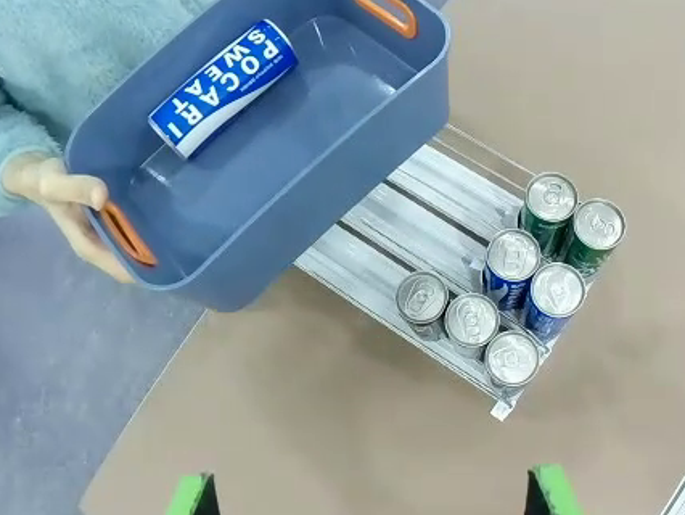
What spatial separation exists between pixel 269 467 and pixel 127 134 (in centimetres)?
40.8

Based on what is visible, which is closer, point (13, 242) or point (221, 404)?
point (221, 404)

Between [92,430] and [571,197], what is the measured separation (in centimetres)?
165.1

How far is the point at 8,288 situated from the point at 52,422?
54.9cm

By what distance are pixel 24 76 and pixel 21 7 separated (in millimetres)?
90

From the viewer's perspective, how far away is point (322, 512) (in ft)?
2.053

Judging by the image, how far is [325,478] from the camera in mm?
637

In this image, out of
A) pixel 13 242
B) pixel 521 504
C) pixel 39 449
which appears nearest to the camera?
pixel 521 504

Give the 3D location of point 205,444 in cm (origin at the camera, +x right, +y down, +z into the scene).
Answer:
(-17.3, 23.0, 67.9)

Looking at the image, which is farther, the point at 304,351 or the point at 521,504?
the point at 304,351

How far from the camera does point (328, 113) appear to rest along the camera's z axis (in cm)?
54.3

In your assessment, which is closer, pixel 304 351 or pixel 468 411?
pixel 468 411

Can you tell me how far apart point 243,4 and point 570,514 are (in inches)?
20.78

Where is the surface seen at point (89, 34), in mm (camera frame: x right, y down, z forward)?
(-271, -240, 548)

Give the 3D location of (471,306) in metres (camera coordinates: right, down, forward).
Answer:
(0.121, 0.045, 0.532)

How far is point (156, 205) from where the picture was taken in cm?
54.9

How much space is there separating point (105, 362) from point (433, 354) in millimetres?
1414

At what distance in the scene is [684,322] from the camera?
1.957ft

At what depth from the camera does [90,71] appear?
22.89 inches

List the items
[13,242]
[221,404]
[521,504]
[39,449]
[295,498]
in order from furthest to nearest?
[13,242], [39,449], [221,404], [295,498], [521,504]

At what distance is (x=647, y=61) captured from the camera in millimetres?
699

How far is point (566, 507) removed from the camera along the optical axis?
115 millimetres

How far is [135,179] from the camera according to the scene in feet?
1.832
